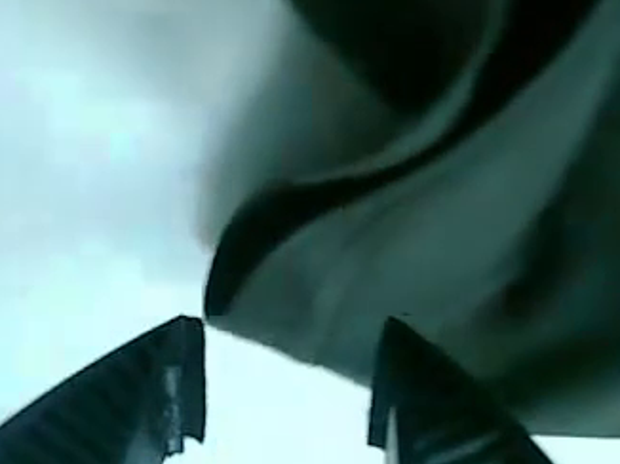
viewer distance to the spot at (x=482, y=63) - 13.8 centimeters
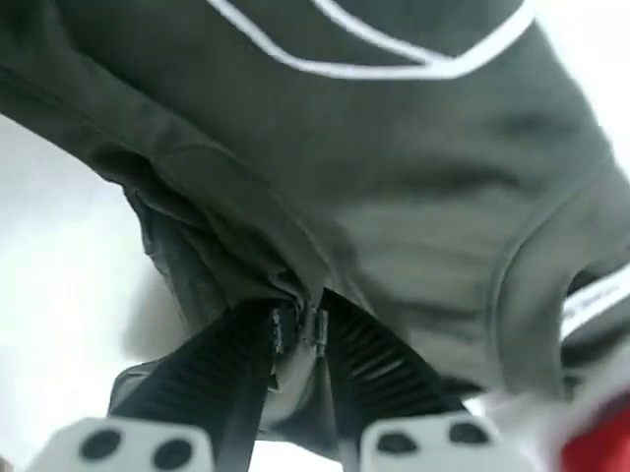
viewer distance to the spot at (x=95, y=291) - 16.8 centimeters
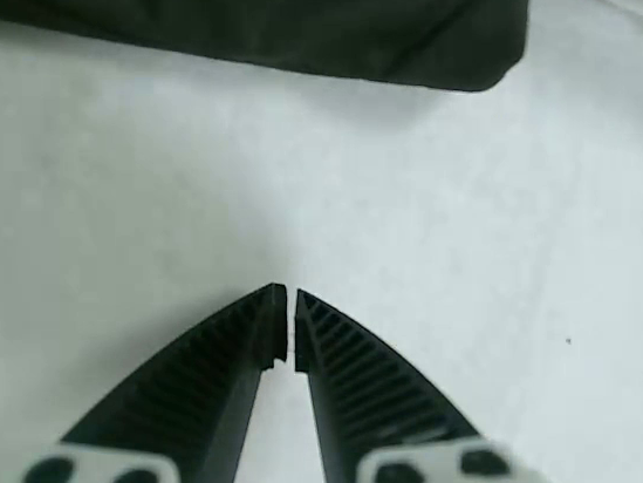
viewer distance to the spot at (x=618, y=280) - 15.0 centimeters
